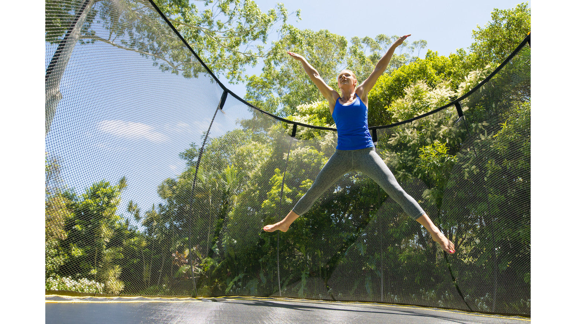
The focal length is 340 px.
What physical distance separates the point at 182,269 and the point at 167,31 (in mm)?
1640

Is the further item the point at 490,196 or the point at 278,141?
the point at 278,141

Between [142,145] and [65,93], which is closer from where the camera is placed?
[65,93]

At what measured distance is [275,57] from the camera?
9094 millimetres

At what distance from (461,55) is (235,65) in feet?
17.6

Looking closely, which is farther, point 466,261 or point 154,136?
point 466,261

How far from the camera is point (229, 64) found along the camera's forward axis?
9023 mm

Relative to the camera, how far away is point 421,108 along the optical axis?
4.73 meters

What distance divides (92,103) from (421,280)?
2.82 metres

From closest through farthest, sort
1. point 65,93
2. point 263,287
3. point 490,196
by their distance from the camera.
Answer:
point 65,93
point 490,196
point 263,287

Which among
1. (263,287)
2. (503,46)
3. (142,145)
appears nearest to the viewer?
(142,145)

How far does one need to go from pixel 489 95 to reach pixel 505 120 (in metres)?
0.26

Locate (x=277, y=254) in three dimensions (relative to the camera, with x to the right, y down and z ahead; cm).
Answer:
(-10, 90, 333)

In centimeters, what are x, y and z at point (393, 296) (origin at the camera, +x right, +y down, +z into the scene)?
(95, 122, 311)

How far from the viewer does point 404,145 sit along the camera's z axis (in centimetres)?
330

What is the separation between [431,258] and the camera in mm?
2961

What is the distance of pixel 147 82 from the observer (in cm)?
207

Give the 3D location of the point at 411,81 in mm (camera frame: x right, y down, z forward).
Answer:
(2370, -1546, 6621)

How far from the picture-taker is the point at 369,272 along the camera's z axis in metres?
3.18

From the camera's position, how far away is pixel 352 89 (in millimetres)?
2223

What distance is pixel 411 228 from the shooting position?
3.08m

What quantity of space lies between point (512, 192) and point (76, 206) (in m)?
2.84

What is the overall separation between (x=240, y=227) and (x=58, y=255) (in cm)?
151
